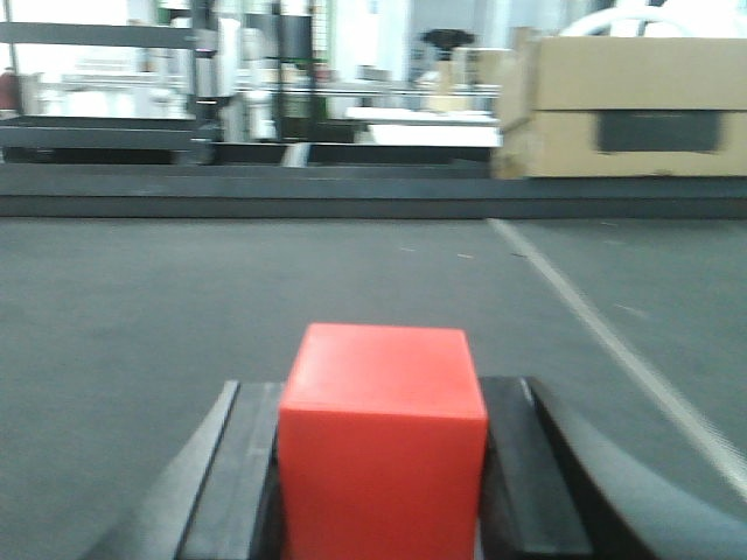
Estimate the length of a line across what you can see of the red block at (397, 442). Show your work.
Physical size: about 3.3 cm
Edge pixels: (278, 442), (484, 442)
Size in the image = 484 - 278 = 206 px
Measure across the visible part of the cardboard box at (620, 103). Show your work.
Physical size: about 23.8 cm
Edge pixels: (620, 37), (620, 175)
Size in the image = 175 - 37 = 138 px
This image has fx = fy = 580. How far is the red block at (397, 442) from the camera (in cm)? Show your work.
Distance = focal length * physical size / size in the image = 580 * 3.3 / 206 = 9.3 cm
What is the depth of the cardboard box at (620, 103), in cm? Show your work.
Distance = focal length * physical size / size in the image = 580 * 23.8 / 138 = 100.0 cm
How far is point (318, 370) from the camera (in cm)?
10.1
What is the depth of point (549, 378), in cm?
59.0
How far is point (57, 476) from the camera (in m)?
0.449
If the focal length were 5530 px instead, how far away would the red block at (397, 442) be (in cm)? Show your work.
Distance = focal length * physical size / size in the image = 5530 * 3.3 / 206 = 88.6 cm
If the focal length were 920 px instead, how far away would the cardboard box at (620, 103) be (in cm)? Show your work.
Distance = focal length * physical size / size in the image = 920 * 23.8 / 138 = 158.7 cm
